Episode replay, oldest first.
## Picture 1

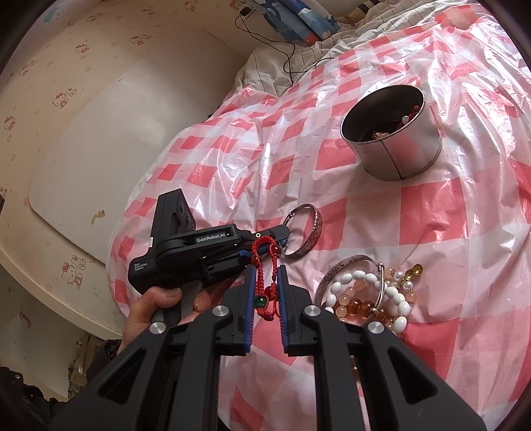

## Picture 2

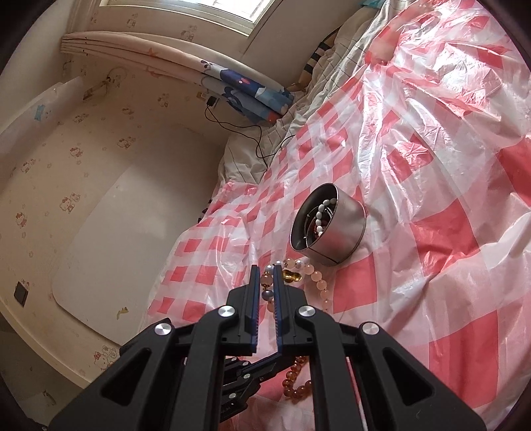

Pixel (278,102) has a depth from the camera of 847 mm.
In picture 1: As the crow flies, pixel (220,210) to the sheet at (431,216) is 359 mm.
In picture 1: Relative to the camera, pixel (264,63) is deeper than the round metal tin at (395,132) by 534 mm.
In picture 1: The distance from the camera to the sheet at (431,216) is 114 mm.
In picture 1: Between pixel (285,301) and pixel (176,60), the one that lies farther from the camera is pixel (176,60).
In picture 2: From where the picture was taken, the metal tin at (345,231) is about 217 mm away.
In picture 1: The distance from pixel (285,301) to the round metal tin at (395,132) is 143 mm.
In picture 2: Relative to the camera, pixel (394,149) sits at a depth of 210 mm.
